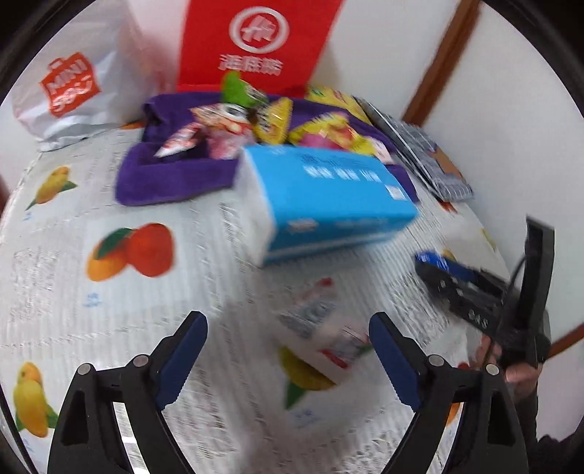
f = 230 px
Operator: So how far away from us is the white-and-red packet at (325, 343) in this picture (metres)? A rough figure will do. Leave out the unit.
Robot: 0.12
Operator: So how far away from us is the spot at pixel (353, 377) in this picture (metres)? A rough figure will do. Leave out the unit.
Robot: 0.14
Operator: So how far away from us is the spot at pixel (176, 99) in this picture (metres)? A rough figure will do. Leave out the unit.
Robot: 0.25
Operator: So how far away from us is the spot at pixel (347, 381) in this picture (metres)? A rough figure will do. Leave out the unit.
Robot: 0.14
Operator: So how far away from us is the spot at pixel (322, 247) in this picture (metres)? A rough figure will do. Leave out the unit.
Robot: 0.18
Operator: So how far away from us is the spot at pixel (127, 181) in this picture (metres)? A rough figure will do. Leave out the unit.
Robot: 0.15
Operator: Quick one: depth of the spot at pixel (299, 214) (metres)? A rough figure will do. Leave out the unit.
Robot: 0.14
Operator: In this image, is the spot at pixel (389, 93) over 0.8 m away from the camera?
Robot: no
